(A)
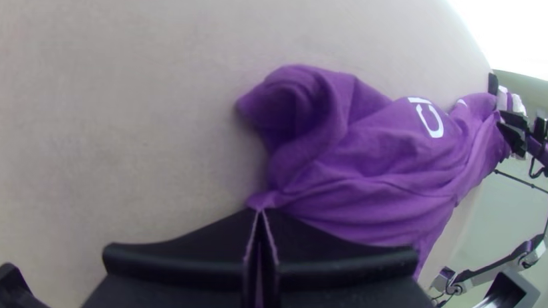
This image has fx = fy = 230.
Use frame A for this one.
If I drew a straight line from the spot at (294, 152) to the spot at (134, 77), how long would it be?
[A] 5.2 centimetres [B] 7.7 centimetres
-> B
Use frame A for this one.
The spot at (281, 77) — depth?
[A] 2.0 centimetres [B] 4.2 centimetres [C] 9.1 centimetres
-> C
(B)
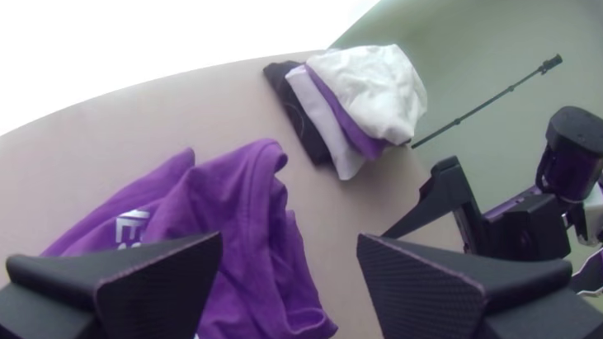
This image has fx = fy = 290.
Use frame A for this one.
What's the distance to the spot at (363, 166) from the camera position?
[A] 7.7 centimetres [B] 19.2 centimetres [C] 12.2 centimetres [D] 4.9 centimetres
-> C
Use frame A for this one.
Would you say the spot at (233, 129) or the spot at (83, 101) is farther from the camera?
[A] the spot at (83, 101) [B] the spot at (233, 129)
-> B
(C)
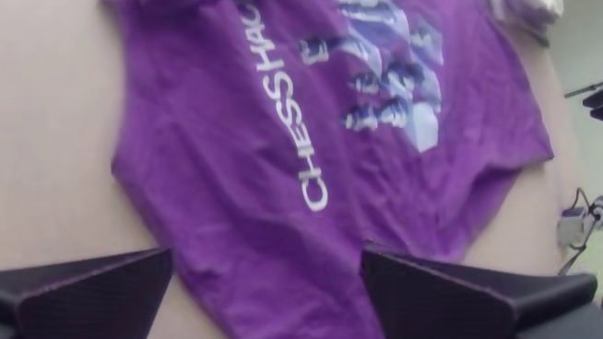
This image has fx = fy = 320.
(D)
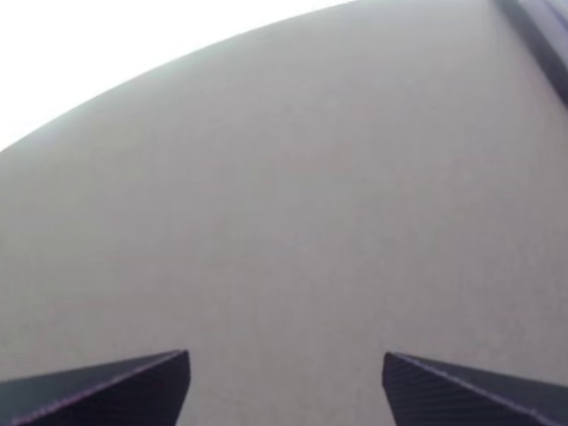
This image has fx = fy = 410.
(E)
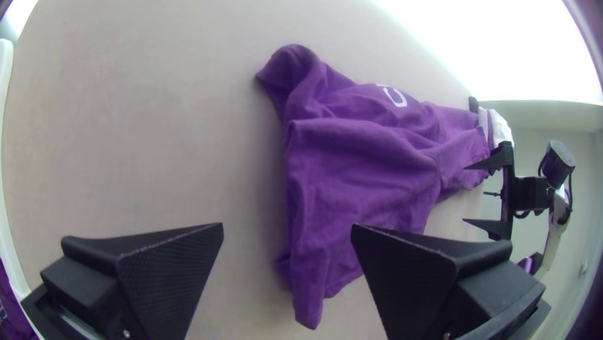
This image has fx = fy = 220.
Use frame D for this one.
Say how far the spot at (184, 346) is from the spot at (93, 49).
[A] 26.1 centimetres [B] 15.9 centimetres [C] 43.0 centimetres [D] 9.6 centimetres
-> A
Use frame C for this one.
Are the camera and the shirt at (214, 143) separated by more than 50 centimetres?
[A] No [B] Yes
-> A
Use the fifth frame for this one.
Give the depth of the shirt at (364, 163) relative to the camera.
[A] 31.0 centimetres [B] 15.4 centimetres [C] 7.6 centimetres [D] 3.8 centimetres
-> B
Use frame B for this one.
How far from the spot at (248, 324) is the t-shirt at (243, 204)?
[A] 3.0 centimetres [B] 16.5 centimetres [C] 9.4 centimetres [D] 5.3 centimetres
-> C
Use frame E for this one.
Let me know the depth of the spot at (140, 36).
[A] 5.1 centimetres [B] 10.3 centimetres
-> B
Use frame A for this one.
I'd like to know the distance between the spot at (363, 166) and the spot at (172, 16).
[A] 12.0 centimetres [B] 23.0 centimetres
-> A
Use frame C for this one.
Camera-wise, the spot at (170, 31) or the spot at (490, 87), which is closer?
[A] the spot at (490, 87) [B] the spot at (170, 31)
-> B
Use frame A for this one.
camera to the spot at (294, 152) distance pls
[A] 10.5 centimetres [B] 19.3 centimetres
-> A
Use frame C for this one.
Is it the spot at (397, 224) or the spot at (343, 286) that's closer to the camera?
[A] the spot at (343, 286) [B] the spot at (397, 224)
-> A
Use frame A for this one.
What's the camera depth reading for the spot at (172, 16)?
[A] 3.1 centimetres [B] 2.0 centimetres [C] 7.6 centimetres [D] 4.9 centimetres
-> C
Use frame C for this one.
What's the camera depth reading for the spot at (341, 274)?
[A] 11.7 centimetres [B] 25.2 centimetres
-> B
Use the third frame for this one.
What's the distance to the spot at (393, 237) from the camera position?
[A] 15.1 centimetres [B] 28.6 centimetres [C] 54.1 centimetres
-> B
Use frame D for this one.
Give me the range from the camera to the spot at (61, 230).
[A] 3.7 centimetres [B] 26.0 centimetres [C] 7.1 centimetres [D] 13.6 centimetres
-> B
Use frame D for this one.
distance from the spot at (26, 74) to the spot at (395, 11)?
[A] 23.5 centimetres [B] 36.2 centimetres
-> B
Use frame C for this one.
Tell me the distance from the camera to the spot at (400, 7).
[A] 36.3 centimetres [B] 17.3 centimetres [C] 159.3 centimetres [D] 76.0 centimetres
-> A
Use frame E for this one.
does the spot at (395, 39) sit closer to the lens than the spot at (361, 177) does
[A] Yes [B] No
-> B
